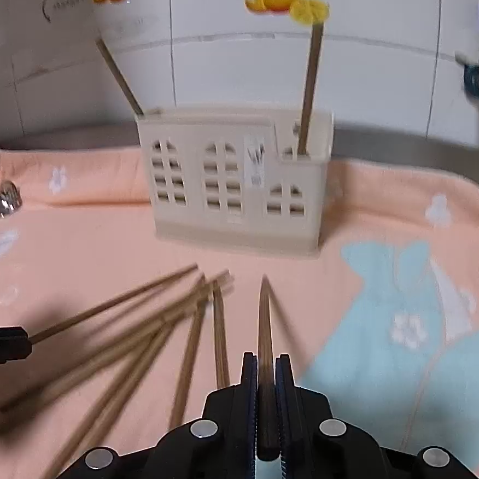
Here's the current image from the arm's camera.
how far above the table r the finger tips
91 mm.

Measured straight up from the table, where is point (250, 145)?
116 mm.

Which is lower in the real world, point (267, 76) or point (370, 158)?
Point (370, 158).

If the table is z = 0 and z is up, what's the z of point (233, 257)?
0 mm.

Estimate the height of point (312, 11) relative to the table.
255 mm.

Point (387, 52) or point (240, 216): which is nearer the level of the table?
Point (240, 216).

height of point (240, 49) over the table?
204 mm.

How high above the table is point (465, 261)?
0 mm.

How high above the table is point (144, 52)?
212 mm.

